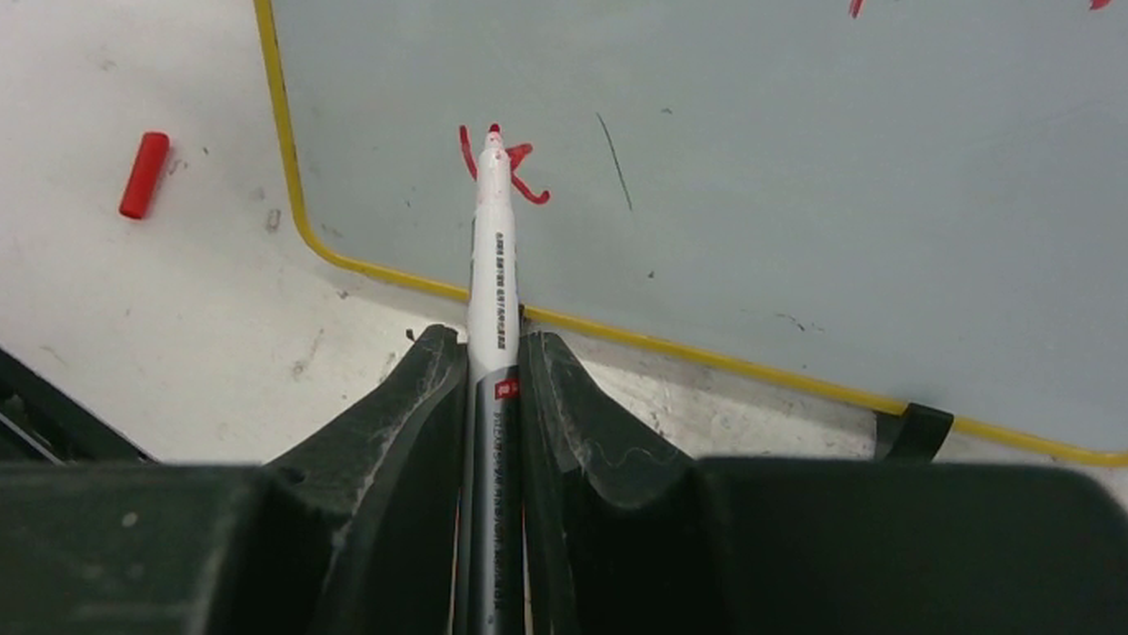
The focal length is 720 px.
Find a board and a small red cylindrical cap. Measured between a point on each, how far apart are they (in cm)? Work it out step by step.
Board: at (842, 71), depth ≈ 17.9 cm
Small red cylindrical cap: at (150, 158), depth ≈ 33.6 cm
Difference in the image plane ≈ 25.3 cm
Depth difference = 33.6 − 17.9 = 15.7 cm
Total distance = √(difference in the image plane² + depth difference²) = √(25.3² + 15.7²) = 29.8 cm
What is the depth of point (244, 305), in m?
0.308
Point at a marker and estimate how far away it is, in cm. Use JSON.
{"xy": [489, 609], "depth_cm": 9.8}
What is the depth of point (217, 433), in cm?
28.7
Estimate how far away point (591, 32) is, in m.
0.196
